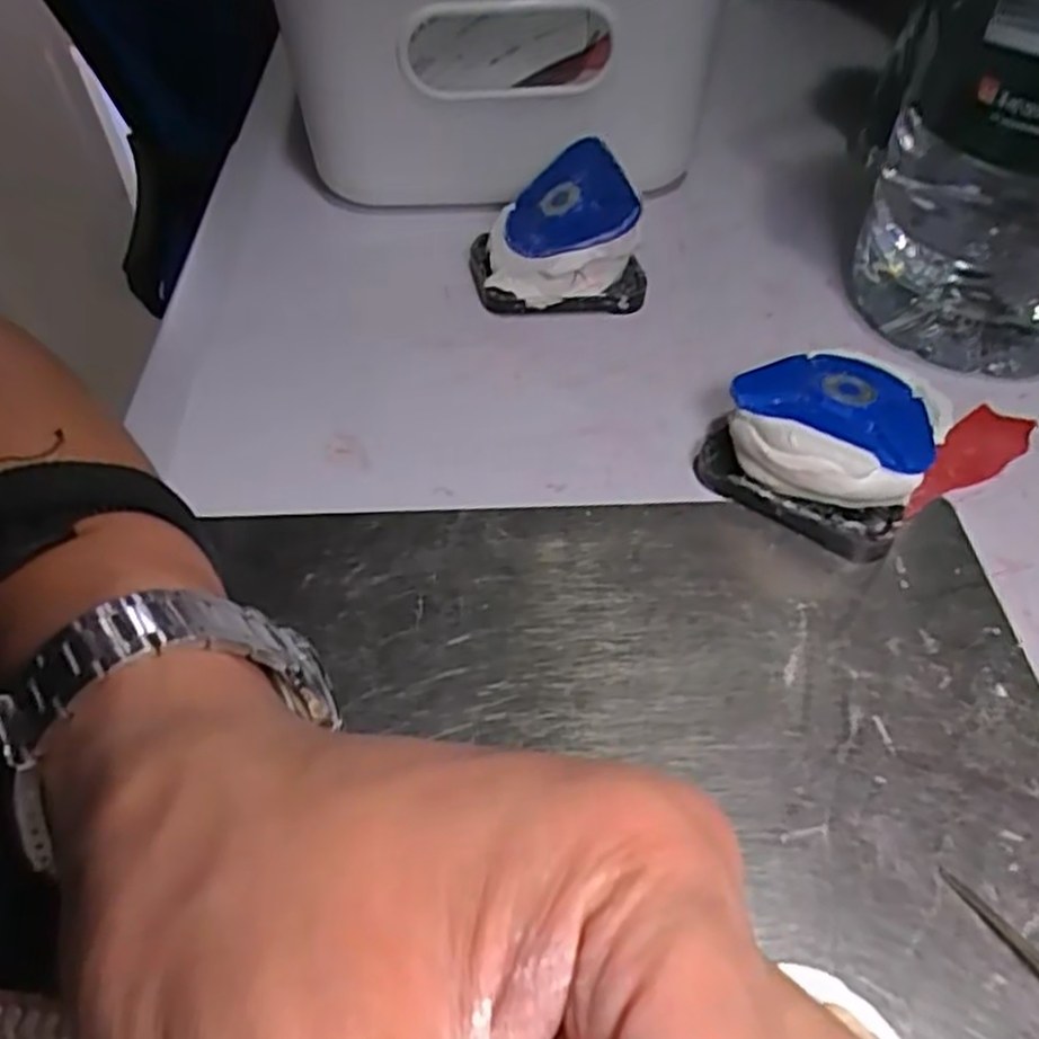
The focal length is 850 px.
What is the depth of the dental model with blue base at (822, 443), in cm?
28.2
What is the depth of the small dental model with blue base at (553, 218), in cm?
35.4
